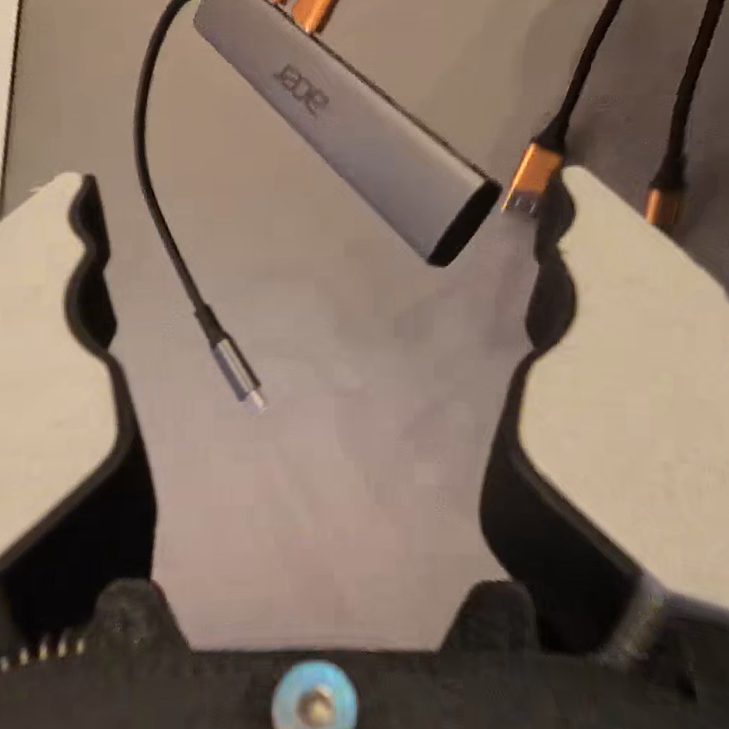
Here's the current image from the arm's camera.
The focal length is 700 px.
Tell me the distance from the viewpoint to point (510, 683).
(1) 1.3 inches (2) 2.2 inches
2
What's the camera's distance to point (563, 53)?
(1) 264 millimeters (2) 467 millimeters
1
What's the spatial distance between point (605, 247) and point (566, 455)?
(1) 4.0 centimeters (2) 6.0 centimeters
1
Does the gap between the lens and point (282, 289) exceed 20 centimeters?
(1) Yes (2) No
1
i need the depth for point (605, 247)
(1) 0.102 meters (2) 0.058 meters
1
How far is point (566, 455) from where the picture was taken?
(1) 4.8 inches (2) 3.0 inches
2
